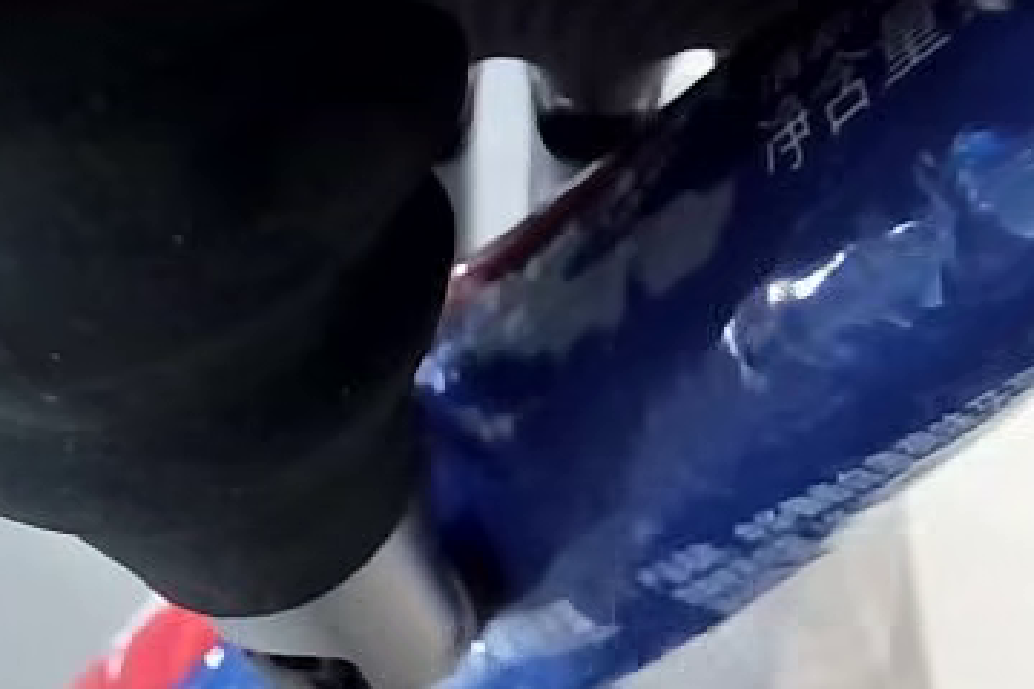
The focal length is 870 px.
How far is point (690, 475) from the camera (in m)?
0.088
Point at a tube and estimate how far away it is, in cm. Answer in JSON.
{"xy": [811, 343], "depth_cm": 7.8}
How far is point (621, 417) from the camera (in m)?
0.090
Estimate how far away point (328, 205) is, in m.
0.054
